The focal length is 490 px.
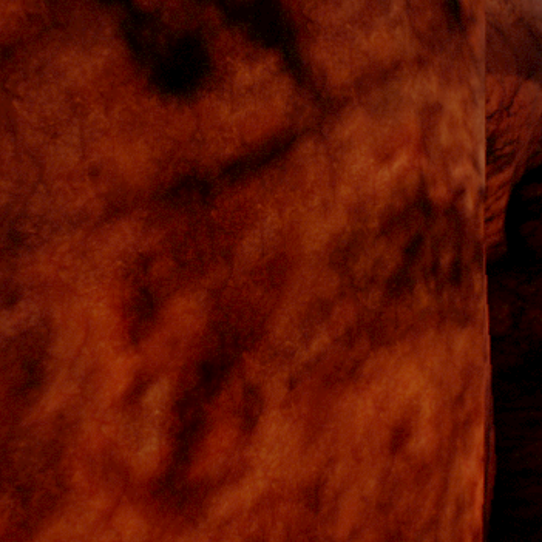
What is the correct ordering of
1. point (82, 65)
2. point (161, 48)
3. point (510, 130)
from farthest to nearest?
point (510, 130) → point (161, 48) → point (82, 65)

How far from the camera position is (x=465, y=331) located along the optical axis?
7.58 ft

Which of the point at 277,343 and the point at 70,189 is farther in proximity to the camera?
the point at 277,343

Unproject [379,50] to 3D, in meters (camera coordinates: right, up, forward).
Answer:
(0.39, 0.81, 1.78)

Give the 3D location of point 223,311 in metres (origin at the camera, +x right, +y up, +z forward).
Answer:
(-0.16, -0.13, 1.60)

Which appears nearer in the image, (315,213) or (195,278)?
(195,278)

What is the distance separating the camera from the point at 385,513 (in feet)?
6.43

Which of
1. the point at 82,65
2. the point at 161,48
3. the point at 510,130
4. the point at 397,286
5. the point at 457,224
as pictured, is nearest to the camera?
the point at 82,65

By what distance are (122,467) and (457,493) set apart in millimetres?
1513

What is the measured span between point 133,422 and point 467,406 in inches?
61.2

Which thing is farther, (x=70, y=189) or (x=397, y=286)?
(x=397, y=286)

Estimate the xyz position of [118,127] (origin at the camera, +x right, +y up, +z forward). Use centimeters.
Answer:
(-45, 42, 140)

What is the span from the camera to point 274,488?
1735 mm

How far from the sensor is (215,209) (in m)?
1.56

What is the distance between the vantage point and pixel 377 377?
6.21ft

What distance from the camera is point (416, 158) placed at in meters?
1.92

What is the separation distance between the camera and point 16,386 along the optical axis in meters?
1.35

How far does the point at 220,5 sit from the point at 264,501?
163cm

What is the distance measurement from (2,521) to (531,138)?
533 inches

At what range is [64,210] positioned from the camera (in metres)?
1.36

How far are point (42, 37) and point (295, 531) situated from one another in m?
1.77

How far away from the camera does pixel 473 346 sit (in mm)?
2383

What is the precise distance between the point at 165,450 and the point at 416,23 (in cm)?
180
